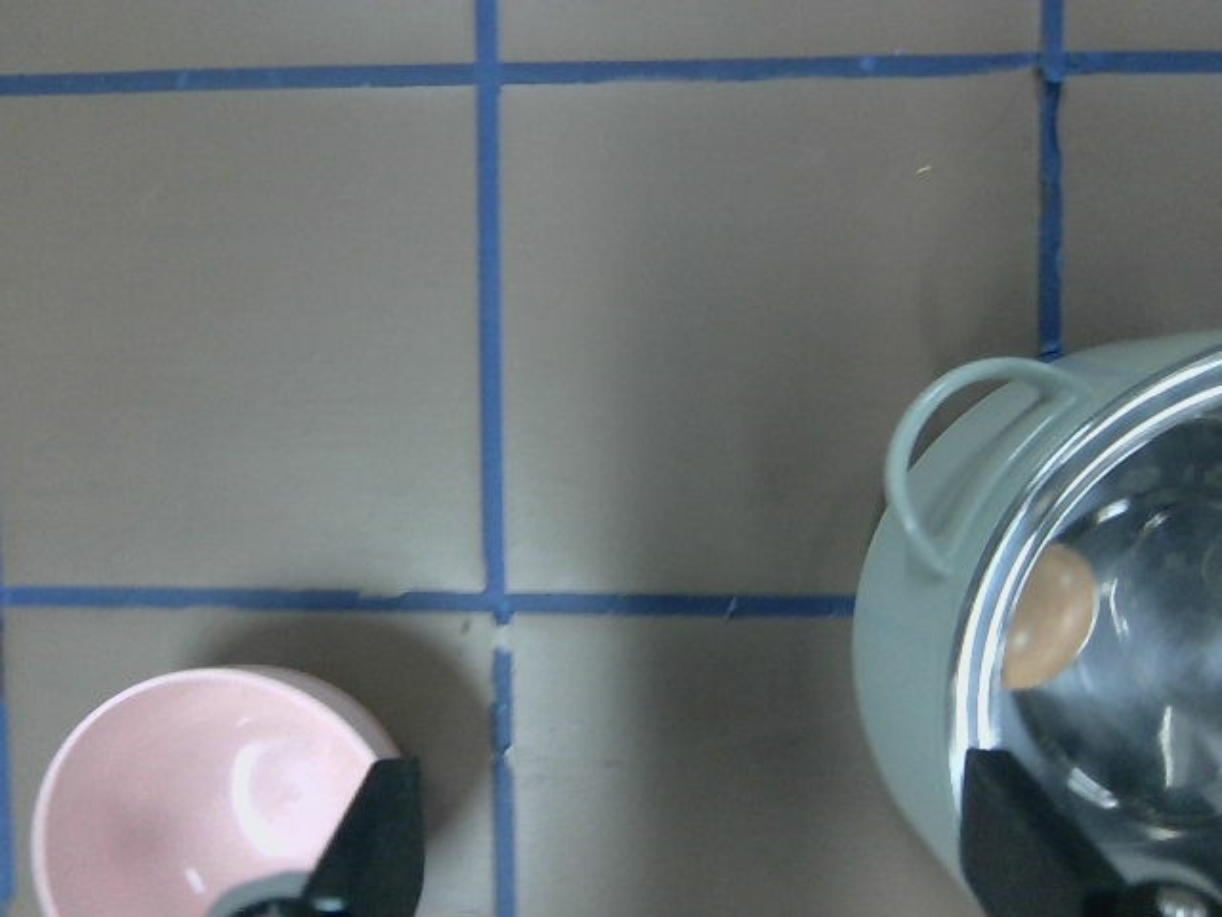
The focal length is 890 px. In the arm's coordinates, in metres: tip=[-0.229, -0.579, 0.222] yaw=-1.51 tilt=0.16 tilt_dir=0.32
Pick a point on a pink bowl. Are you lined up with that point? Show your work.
Pink bowl: pixel (210, 782)
Where the gripper would land: (671, 612)
Error right in the image ~ -0.206 m
Error up in the image ~ -0.071 m
Image right, in the arm's axes = (cos(yaw), sin(yaw)) = (cos(-1.51), sin(-1.51)) = (0.061, -0.998)
Image up, in the arm's axes = (-sin(yaw), cos(yaw)) = (0.998, 0.061)
Move = error right * image right + error up * image up = -0.206 * (0.061, -0.998) + (-0.071) * (0.998, 0.061) = (-0.083, 0.201) m
Goal = tip + move = (-0.229, -0.579) + (-0.083, 0.201) = (-0.312, -0.378) m
Length of the move = sqrt((-0.083)**2 + 0.201**2) = 0.217 m
Lined up (within 0.02 m)? 0.217 >= 0.02, so no
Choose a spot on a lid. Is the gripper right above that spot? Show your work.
Lid: pixel (1089, 673)
Where the gripper would land: (671, 612)
Error right in the image ~ 0.163 m
Error up in the image ~ -0.021 m
Image right, in the arm's axes = (cos(yaw), sin(yaw)) = (cos(-1.51), sin(-1.51)) = (0.061, -0.998)
Image up, in the arm's axes = (-sin(yaw), cos(yaw)) = (0.998, 0.061)
Move = error right * image right + error up * image up = 0.163 * (0.061, -0.998) + (-0.021) * (0.998, 0.061) = (-0.011, -0.164) m
Goal = tip + move = (-0.229, -0.579) + (-0.011, -0.164) = (-0.240, -0.743) m
Length of the move = sqrt((-0.011)**2 + (-0.164)**2) = 0.164 m
Lined up (within 0.02 m)? 0.164 >= 0.02, so no
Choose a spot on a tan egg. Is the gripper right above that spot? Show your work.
Tan egg: pixel (1058, 602)
Where the gripper would land: (671, 612)
Error right in the image ~ 0.136 m
Error up in the image ~ 0.012 m
Image right, in the arm's axes = (cos(yaw), sin(yaw)) = (cos(-1.51), sin(-1.51)) = (0.061, -0.998)
Image up, in the arm's axes = (-sin(yaw), cos(yaw)) = (0.998, 0.061)
Move = error right * image right + error up * image up = 0.136 * (0.061, -0.998) + 0.012 * (0.998, 0.061) = (0.020, -0.135) m
Goal = tip + move = (-0.229, -0.579) + (0.020, -0.135) = (-0.209, -0.714) m
Length of the move = sqrt(0.020**2 + (-0.135)**2) = 0.136 m
Lined up (within 0.02 m)? 0.136 >= 0.02, so no
